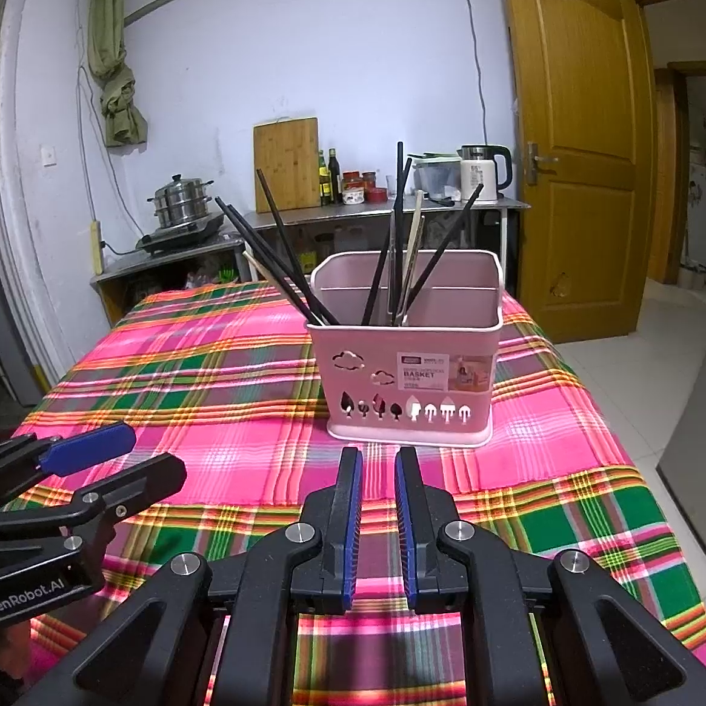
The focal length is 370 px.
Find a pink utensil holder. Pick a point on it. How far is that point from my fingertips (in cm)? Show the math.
Where the fingertips would meet: at (377, 468), depth ~ 12.9 cm
Pink utensil holder: at (416, 383), depth ~ 28.4 cm
Forward = object depth - fingertip depth = 28.4 - 12.9 = 15.5 cm
Right of the fingertips ~ 3.0 cm
Down from the fingertips ~ -2.3 cm
Straight-line distance = sqrt(forward**2 + right**2 + down**2) = sqrt(15.5**2 + 3.0**2 + (-2.3)**2) = 16.0 cm
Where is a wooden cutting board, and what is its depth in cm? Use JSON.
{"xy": [285, 148], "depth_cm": 147.2}
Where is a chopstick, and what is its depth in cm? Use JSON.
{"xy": [423, 277], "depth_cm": 28.2}
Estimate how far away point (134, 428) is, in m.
0.36
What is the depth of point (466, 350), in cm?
25.9
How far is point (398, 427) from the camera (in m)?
0.31
